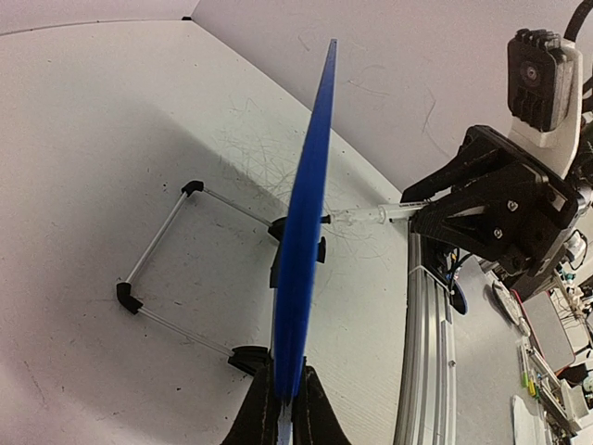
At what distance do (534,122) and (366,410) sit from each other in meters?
0.293

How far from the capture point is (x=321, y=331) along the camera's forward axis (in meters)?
0.311

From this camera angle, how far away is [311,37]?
2.163ft

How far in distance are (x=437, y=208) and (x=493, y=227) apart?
5.3cm

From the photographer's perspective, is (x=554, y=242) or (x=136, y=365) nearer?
(x=554, y=242)

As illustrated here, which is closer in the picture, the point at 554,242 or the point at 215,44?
the point at 554,242

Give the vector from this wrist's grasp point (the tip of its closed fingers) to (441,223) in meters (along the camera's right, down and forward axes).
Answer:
(0.086, -0.048, 0.071)

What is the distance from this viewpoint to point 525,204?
15.6cm

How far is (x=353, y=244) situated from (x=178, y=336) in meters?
0.300

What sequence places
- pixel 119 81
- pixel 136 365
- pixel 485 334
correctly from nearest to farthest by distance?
pixel 136 365
pixel 119 81
pixel 485 334

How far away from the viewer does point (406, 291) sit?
0.463 metres

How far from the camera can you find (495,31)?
1.668 feet

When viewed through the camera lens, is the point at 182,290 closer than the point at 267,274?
Yes

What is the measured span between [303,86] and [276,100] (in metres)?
0.131

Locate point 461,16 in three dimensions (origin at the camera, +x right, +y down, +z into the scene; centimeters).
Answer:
(37.9, -43.8, 52.2)

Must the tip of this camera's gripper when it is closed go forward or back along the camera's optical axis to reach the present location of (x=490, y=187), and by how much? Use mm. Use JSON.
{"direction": "forward", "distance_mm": 58}

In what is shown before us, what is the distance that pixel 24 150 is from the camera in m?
0.219

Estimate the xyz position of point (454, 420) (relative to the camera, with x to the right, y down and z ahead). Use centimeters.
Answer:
(21.8, 26.7, 31.5)

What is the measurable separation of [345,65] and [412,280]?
49.3cm

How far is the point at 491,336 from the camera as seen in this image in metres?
0.558

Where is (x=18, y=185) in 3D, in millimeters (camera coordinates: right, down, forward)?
(-230, -26, 199)

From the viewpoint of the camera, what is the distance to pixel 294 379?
67 mm

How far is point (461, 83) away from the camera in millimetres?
596

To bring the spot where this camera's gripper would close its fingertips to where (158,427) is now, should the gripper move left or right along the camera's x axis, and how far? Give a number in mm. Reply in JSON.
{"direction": "left", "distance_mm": 87}

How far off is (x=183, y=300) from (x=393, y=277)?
0.333m

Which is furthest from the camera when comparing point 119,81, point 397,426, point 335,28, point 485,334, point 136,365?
point 335,28

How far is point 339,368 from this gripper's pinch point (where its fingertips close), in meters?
0.229
